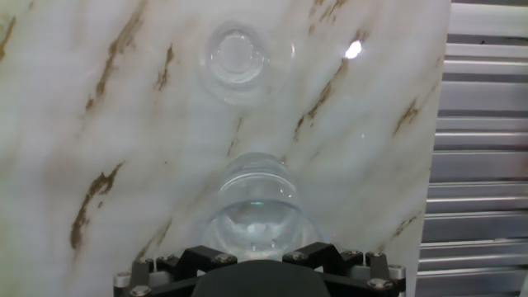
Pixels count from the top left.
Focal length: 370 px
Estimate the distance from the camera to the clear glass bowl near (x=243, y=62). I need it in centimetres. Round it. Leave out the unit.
36
